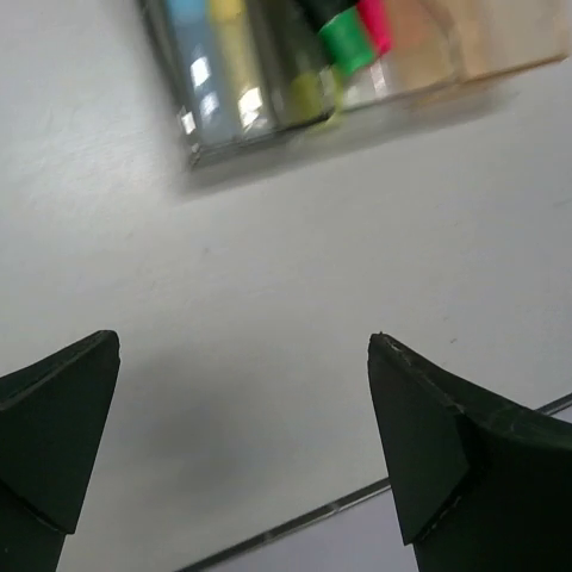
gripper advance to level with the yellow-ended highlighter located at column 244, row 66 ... 20.7cm
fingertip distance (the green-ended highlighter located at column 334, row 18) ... 23.1cm
